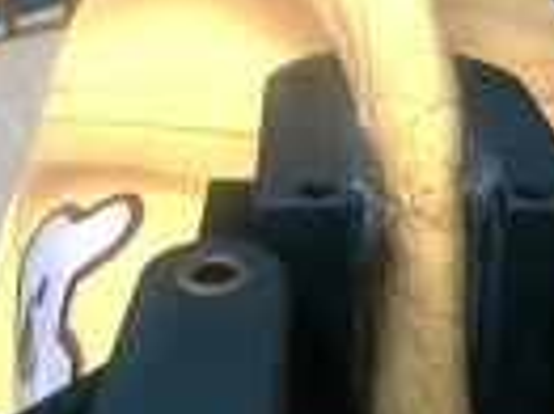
Input: Camera distance of the spot at pixel (x=425, y=411)? Report lengths in inches.
Output: From where the picture was taken, the spot at pixel (x=425, y=411) is about 3.4 inches away.
Input: Camera distance of the spot at pixel (x=277, y=323)? Report lengths in inches.
Output: From where the picture was taken, the spot at pixel (x=277, y=323) is about 2.6 inches away.
Input: Camera distance of the spot at pixel (x=331, y=116)? Report lengths in inches.
Output: From where the picture was taken, the spot at pixel (x=331, y=116) is about 3.6 inches away.
Input: Camera distance of the spot at pixel (x=454, y=378)? Report lengths in inches.
Output: From where the picture was taken, the spot at pixel (x=454, y=378) is about 3.4 inches away.
Input: Camera distance of the spot at pixel (x=222, y=302)? Report lengths in inches.
Output: From where the picture was taken, the spot at pixel (x=222, y=302) is about 2.7 inches away.
